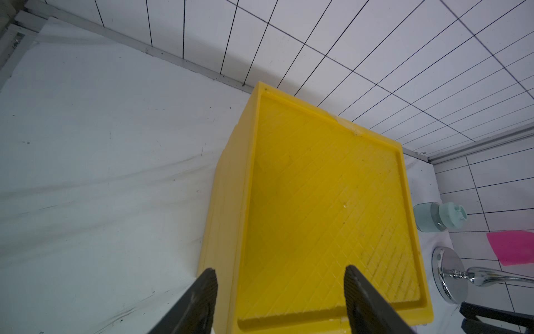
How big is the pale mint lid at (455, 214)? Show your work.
True size ≈ 7.2 cm
Opposite edges: (441, 219), (465, 212)
Apparent size = √((465 - 441)² + (219 - 212)²) = 25 px
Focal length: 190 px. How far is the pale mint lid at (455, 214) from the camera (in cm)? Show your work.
Depth = focal length · true size / apparent size = 190 · 7.2 / 25 = 54.7 cm
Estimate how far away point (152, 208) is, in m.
0.289
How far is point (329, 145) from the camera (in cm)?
18.9
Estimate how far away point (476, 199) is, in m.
0.647
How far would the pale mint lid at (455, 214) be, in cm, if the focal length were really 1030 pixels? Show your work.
Depth = focal length · true size / apparent size = 1030 · 7.2 / 25 = 296.6 cm
